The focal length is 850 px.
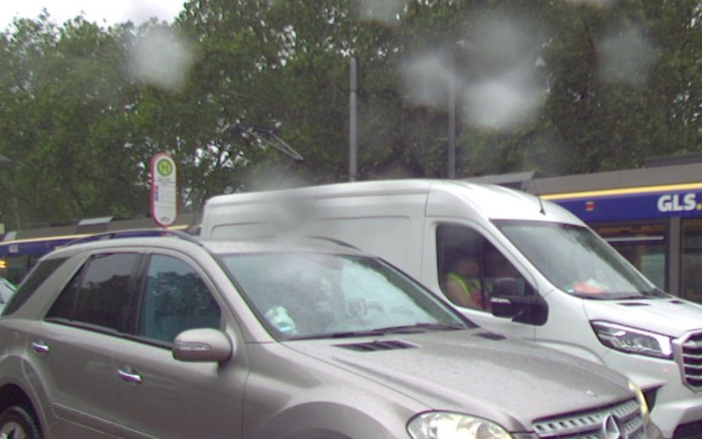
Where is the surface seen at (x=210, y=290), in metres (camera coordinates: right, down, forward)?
(-0.69, 0.35, 4.28)

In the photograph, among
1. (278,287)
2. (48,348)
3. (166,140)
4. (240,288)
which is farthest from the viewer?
(166,140)

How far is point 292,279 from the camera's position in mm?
5506

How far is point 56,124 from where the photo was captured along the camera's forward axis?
53745mm

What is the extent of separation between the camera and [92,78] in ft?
178

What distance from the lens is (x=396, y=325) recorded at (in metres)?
4.76

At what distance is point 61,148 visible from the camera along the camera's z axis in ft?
179

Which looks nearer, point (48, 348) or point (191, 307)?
point (191, 307)

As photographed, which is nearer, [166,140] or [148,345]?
[148,345]

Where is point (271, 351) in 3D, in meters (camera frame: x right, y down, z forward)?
(-0.35, 0.58, 3.84)

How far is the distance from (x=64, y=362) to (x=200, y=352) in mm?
1446

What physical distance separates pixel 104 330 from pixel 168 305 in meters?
0.50

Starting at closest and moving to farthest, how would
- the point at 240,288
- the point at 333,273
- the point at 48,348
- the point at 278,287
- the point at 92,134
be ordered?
the point at 240,288
the point at 333,273
the point at 48,348
the point at 278,287
the point at 92,134

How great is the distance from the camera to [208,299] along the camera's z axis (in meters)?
4.10

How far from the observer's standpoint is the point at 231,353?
3907 mm

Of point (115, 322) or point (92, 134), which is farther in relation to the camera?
point (92, 134)

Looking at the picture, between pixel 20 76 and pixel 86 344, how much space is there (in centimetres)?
6577

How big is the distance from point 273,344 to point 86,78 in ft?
175

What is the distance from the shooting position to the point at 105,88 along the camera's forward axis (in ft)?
180

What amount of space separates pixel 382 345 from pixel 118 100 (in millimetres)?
62193

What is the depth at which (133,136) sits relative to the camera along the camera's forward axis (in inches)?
2067

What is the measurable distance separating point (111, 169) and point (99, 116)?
4.20 meters

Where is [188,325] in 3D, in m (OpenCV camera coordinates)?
(-0.87, 0.56, 4.66)
